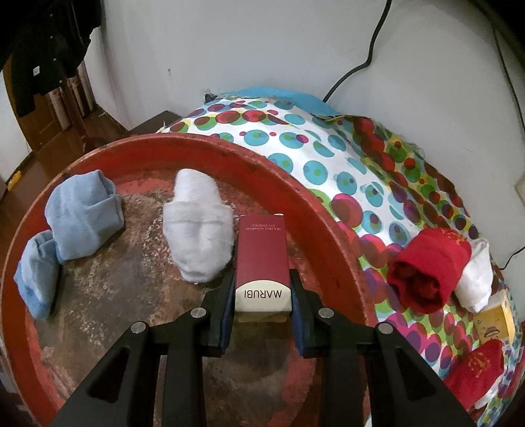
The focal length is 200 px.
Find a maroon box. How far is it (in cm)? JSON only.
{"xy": [263, 259], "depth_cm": 10.9}
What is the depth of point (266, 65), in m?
0.246
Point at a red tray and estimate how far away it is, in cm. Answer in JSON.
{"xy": [328, 236], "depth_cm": 11.8}
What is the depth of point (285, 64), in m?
0.228
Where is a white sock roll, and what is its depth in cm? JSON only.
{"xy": [199, 230], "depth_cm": 11.2}
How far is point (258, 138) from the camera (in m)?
0.181
